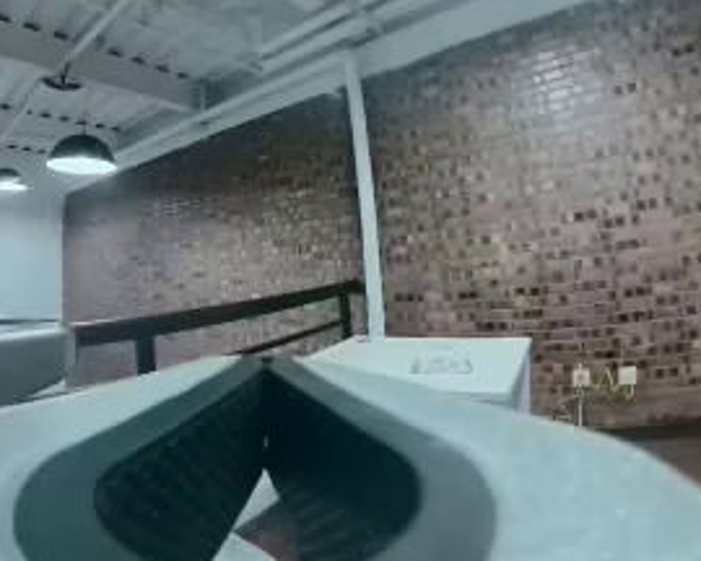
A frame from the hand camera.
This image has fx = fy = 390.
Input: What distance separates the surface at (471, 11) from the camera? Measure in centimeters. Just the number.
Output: 207.5
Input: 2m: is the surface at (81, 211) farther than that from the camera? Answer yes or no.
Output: Yes.
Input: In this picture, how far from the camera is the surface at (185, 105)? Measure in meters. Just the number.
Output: 3.196
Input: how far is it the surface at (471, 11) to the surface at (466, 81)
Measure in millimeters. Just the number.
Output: 464
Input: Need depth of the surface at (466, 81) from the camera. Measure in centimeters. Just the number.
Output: 219.5
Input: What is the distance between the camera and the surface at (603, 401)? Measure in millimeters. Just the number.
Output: 2072
